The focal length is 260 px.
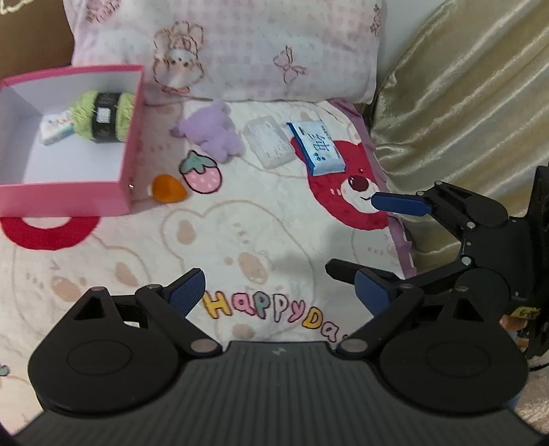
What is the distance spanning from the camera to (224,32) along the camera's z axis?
0.358m

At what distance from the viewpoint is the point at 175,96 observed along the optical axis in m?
0.403

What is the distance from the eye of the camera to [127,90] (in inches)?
12.84

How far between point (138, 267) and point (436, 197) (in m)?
0.353

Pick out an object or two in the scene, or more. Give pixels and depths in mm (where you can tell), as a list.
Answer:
- bed (275,240): 390 mm
- small packet (57,129)
- green yarn ball (103,115): 289 mm

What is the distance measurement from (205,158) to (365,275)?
34.1cm

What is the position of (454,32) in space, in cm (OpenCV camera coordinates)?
(55.2, -55.9, 50.1)

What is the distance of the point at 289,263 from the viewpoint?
0.382 m

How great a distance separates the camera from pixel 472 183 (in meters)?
0.557

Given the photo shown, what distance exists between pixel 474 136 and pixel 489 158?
73 millimetres

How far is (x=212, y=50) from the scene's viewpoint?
14.62 inches

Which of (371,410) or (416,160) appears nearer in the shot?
(371,410)

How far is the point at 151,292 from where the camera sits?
0.286 feet

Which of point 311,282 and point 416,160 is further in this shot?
point 416,160

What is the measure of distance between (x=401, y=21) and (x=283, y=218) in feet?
2.450

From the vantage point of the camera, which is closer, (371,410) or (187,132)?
(371,410)

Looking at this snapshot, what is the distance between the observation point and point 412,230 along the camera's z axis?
0.761 metres

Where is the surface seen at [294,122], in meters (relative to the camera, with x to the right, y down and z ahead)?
(0.033, -0.174, 0.480)
